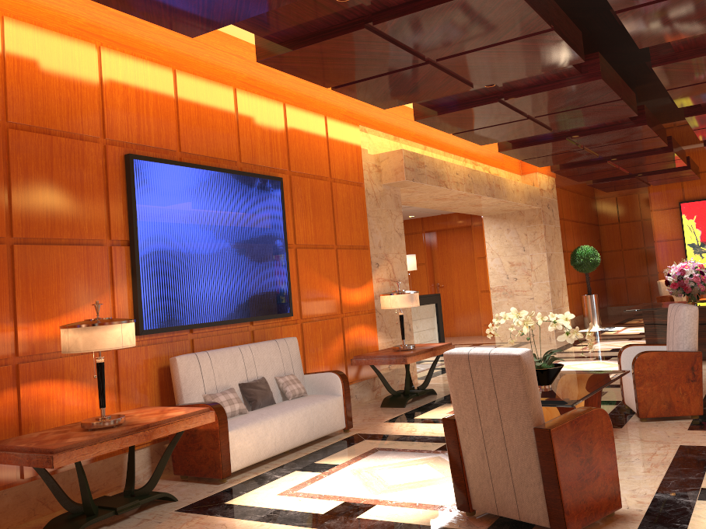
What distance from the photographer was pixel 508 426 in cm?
361

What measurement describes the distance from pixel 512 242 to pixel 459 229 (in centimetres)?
258

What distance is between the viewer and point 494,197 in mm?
11940

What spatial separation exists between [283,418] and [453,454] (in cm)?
219

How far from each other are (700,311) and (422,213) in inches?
276

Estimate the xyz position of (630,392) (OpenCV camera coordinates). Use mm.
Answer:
(2465, 1136, 6120)

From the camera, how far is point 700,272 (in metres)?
9.65

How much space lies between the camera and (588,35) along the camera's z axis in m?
8.16

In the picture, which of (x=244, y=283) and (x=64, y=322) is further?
(x=244, y=283)

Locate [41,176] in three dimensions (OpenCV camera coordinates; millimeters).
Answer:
(-2206, -624, 4900)

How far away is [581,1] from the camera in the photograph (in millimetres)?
7096

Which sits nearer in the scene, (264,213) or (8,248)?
(8,248)

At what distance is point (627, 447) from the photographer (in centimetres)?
515

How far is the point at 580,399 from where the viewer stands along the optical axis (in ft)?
15.0

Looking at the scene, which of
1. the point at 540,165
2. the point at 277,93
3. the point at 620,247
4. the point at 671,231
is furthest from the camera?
the point at 620,247

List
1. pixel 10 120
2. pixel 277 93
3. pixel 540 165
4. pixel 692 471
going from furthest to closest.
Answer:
pixel 540 165 → pixel 277 93 → pixel 10 120 → pixel 692 471

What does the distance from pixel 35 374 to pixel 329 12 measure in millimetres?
3270

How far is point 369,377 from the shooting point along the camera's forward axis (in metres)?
8.47

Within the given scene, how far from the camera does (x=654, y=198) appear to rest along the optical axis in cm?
1748

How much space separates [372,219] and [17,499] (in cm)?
539

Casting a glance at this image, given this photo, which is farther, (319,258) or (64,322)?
(319,258)

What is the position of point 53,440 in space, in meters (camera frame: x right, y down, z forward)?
(-1.77, 1.04, 4.15)

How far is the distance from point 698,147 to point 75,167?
16.1 meters
